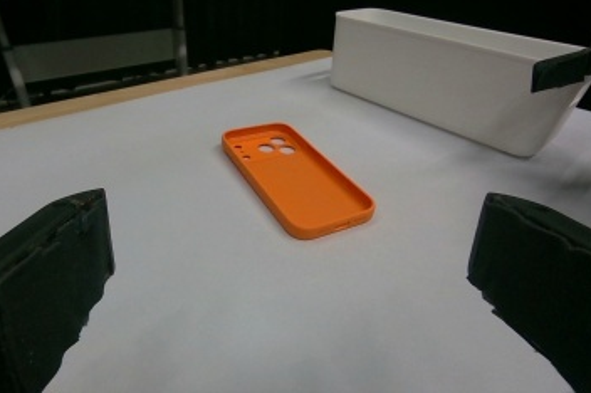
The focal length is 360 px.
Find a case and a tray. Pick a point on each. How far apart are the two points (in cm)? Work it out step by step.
Case: at (298, 175), depth ~ 31.9 cm
Tray: at (445, 73), depth ~ 38.3 cm
Offset in the image plane ~ 19.9 cm
Depth offset = 38.3 - 31.9 = 6.4 cm
Distance = sqrt(offset in the image plane**2 + depth offset**2) = sqrt(19.9**2 + 6.4**2) = 20.9 cm
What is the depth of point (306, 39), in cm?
230.5
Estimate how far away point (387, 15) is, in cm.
49.4
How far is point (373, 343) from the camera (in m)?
0.19
